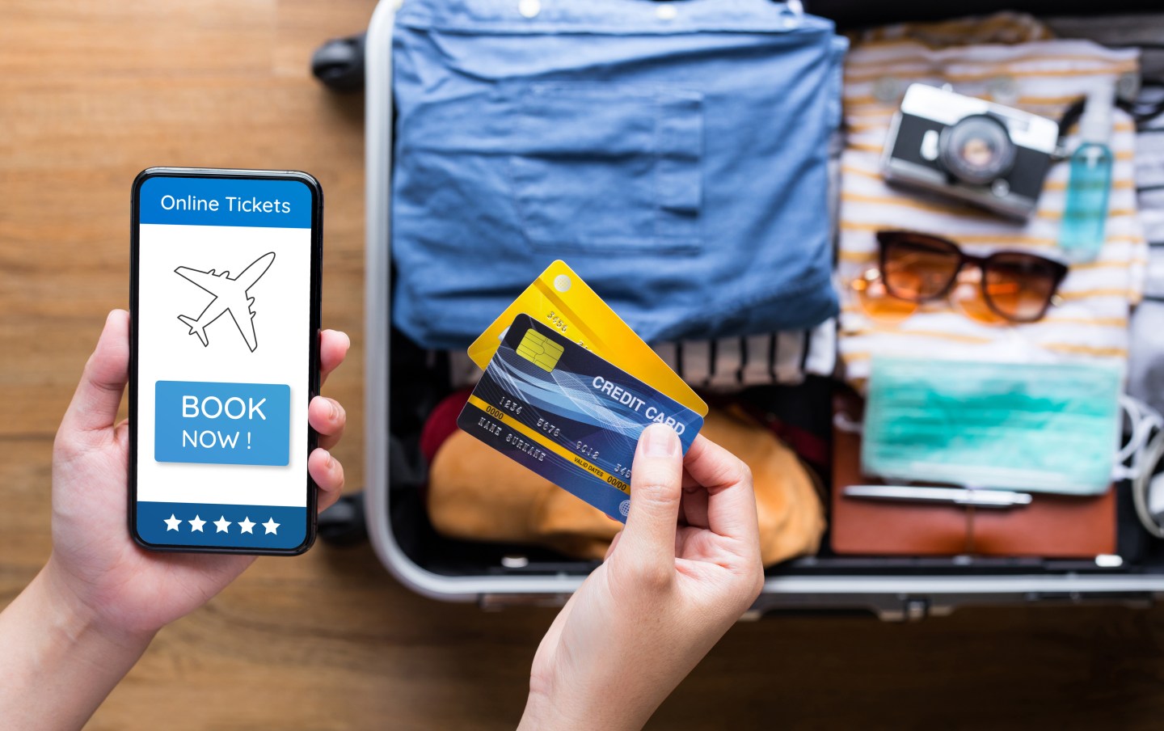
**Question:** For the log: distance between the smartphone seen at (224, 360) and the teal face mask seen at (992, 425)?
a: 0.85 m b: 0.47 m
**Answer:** b

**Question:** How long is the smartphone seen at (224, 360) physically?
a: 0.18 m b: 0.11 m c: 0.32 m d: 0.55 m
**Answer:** a

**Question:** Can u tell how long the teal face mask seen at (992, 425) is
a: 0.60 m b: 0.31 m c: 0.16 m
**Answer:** c

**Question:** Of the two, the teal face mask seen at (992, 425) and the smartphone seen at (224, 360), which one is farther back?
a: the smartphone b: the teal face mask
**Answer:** b

